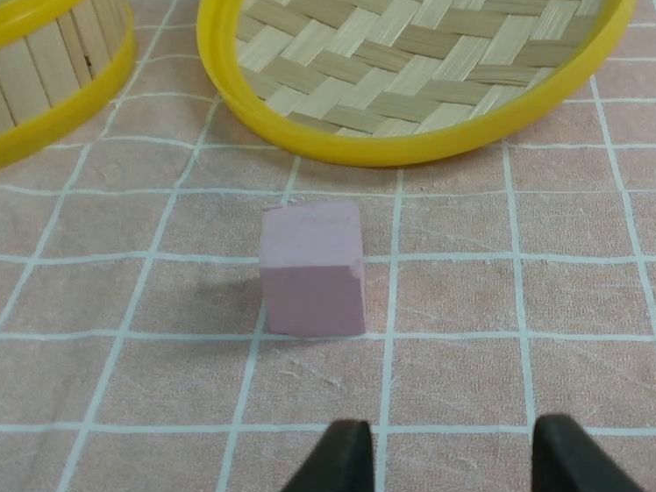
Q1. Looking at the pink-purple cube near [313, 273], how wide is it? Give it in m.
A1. 0.03 metres

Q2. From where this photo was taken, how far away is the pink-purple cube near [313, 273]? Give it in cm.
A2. 27 centimetres

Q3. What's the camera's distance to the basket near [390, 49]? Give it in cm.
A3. 42 centimetres

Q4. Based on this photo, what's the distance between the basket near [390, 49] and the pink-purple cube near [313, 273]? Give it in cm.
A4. 19 centimetres

